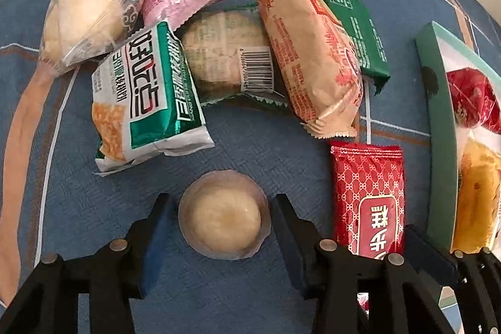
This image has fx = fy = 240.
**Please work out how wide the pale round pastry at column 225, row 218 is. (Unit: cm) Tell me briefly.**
Width-wise, the pale round pastry at column 225, row 218 comes in at 2.8 cm.

